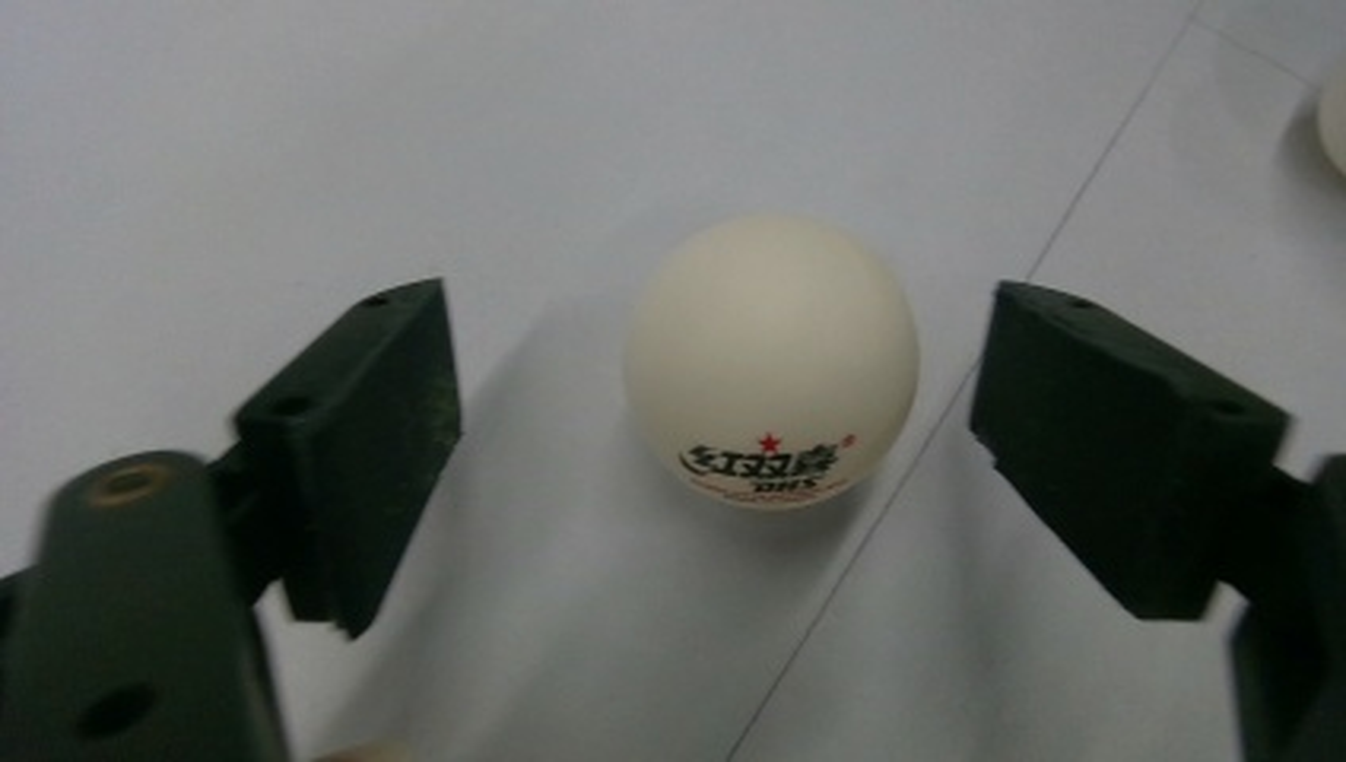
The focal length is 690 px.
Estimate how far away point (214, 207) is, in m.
0.12
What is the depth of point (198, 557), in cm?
5.3
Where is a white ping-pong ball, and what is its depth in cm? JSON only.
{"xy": [772, 363], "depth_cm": 7.6}
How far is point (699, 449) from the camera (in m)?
0.08
